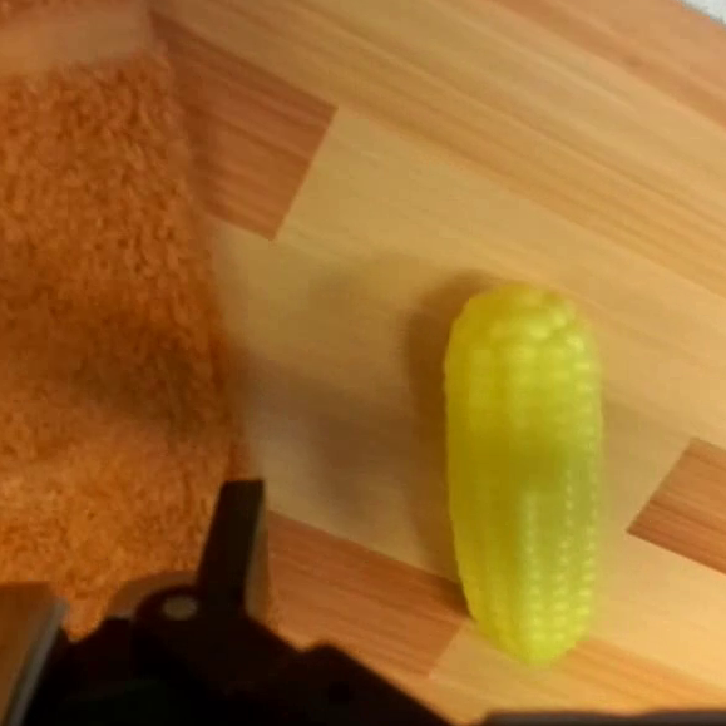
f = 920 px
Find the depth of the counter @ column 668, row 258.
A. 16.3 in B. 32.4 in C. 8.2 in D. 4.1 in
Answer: C
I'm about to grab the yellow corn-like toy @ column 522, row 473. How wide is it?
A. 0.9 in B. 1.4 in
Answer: B
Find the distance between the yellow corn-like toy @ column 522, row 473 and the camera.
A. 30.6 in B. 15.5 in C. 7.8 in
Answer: C
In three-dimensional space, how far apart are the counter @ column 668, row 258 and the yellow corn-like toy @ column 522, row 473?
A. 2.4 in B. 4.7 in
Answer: A
